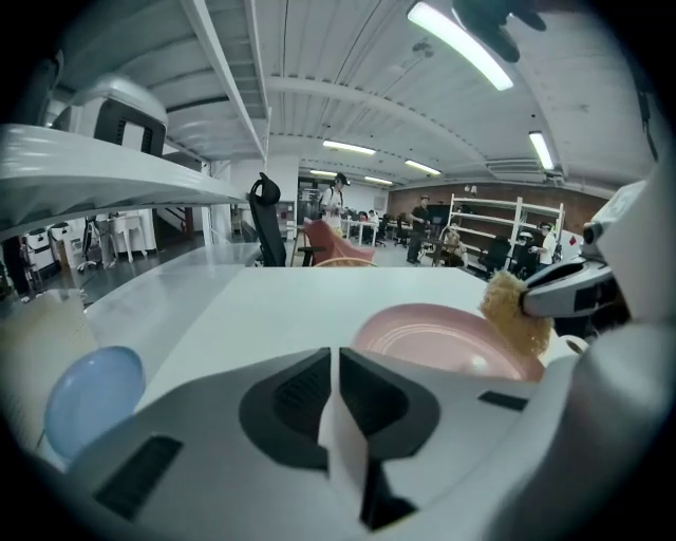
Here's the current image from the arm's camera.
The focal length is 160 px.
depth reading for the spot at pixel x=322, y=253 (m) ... 1.56
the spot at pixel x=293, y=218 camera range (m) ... 4.91
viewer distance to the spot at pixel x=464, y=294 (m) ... 0.37
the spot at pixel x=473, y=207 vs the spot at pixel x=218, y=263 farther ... spot at pixel x=473, y=207
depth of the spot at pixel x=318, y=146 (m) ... 3.73
